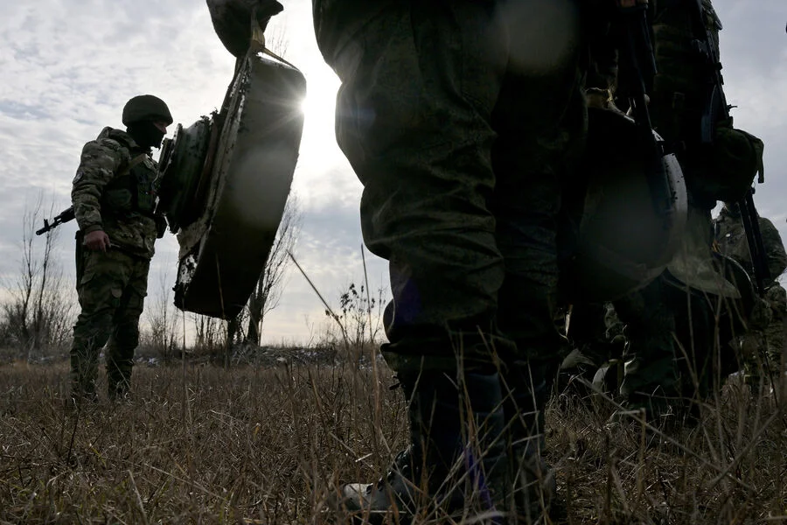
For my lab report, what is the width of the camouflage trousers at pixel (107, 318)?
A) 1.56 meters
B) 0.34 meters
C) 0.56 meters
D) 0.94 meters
B) 0.34 meters
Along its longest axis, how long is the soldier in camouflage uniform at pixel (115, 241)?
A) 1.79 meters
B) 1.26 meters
A) 1.79 meters
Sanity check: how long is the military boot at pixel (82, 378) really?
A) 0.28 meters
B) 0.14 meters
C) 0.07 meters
A) 0.28 meters
